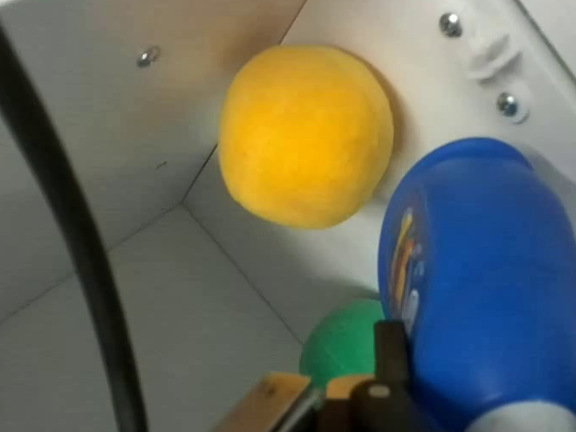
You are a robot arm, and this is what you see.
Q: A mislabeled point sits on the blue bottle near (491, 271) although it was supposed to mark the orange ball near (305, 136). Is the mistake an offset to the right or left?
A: right
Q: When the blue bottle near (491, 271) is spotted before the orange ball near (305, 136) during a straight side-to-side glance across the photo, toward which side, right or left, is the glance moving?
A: left
